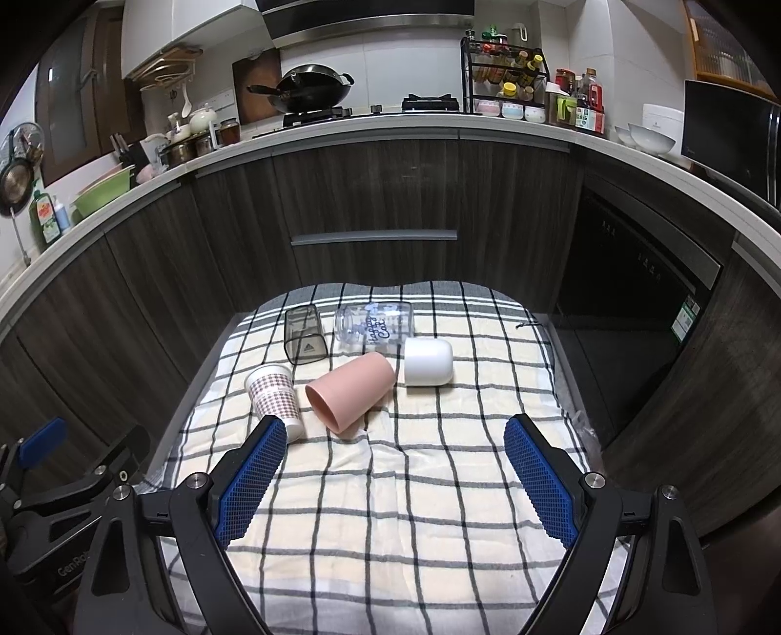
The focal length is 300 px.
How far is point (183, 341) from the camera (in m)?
0.901
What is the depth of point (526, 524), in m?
0.260
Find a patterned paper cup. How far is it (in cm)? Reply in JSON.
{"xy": [275, 396], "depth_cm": 35.1}
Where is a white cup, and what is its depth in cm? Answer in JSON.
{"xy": [428, 363], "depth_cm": 38.5}
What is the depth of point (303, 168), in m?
0.811
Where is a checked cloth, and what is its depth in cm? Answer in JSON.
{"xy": [415, 489], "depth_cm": 31.1}
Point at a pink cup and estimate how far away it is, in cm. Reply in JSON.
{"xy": [349, 391], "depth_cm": 35.0}
